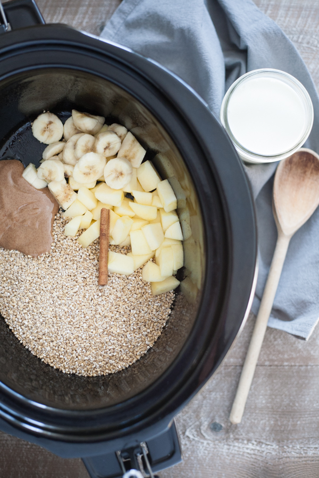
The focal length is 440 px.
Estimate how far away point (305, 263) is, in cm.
45.0
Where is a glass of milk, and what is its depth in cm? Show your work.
Pixel: (267, 115)
Endpoints: (263, 162), (270, 69)
Span in pixels = sqrt((270 - 263)^2 + (162 - 69)^2) = 93 px
Physical span: about 8.9 cm
Distance from the camera = focal length * physical span / span in pixels = 440 * 8.9 / 93 = 42.1 cm
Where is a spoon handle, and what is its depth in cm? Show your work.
Pixel: (259, 328)
Endpoints: (234, 422), (285, 236)
Span in pixels = sqrt((285 - 234)^2 + (422 - 236)^2) = 193 px
Physical span: about 19.8 cm
Distance from the camera = focal length * physical span / span in pixels = 440 * 19.8 / 193 = 45.1 cm
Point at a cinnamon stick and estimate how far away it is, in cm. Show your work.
Pixel: (103, 246)
Endpoints: (102, 284), (105, 207)
Span in pixels = sqrt((105 - 102)^2 + (284 - 207)^2) = 77 px
Physical span: about 7.5 cm
Distance from the camera = focal length * physical span / span in pixels = 440 * 7.5 / 77 = 42.9 cm
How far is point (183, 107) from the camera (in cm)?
31.9
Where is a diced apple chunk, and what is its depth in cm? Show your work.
Pixel: (167, 196)
Endpoints: (162, 181), (171, 210)
Span in pixels = sqrt((171 - 162)^2 + (210 - 181)^2) = 30 px
Physical span: about 2.9 cm
Distance from the camera = focal length * physical span / span in pixels = 440 * 2.9 / 30 = 42.5 cm
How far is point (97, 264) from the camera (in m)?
0.438
